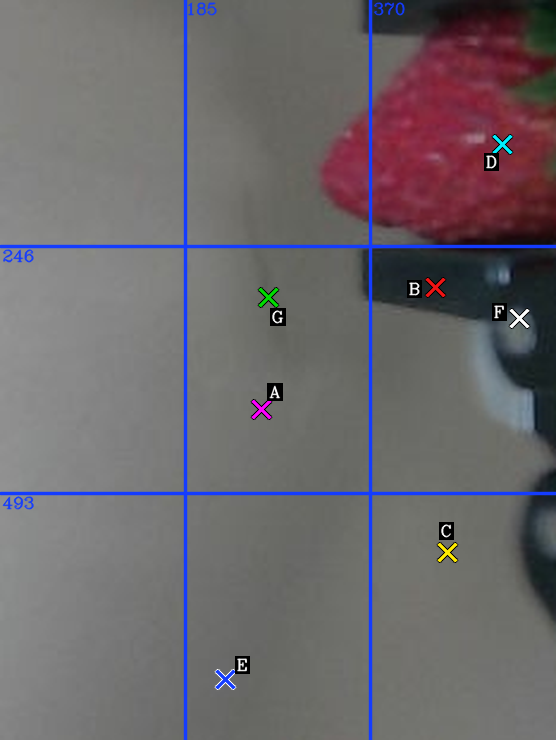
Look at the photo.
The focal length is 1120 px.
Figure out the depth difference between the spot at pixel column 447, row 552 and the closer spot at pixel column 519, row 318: 63 mm
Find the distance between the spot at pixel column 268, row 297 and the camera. 163 mm
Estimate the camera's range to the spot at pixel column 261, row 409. 164 mm
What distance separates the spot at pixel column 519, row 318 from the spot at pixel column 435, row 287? 22 mm
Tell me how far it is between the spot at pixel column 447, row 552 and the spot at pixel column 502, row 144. 69 mm
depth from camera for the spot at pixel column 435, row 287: 137 mm
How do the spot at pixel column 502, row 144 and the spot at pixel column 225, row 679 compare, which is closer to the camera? The spot at pixel column 502, row 144
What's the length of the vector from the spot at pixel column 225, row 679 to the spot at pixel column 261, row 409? 38 mm
